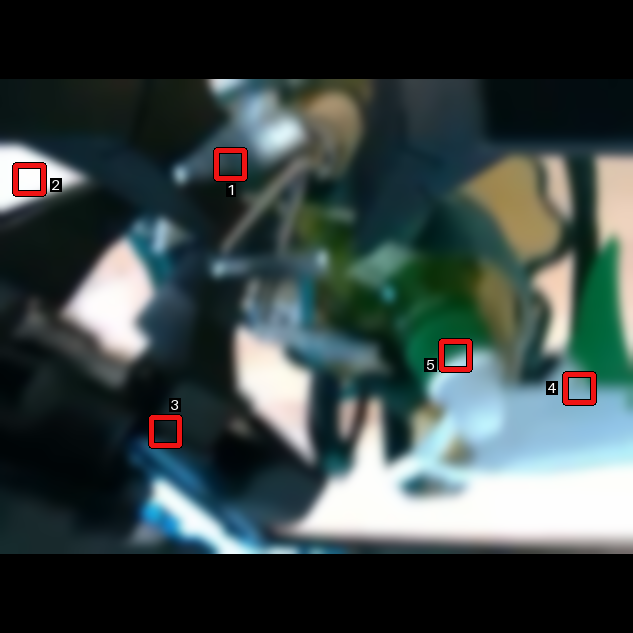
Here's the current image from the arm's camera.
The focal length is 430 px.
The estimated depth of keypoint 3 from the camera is 12.6 centimetres.
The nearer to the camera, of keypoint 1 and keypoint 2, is keypoint 1.
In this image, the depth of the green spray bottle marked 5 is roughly 11.2 centimetres.
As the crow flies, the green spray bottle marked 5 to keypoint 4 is 3.1 centimetres.
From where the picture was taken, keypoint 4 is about 10.2 centimetres away.
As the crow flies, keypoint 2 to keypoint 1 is 32.5 centimetres.
